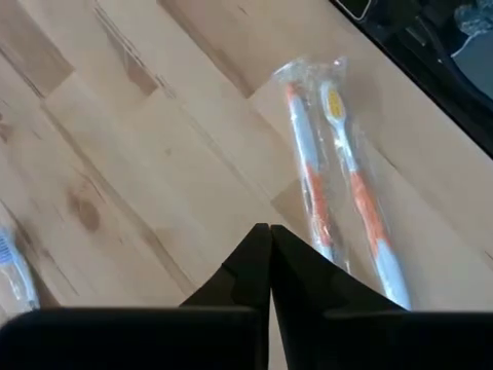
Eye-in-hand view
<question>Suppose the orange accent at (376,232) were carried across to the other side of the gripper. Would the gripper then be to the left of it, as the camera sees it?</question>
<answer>no</answer>
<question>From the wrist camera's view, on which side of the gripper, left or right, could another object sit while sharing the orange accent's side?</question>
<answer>right</answer>
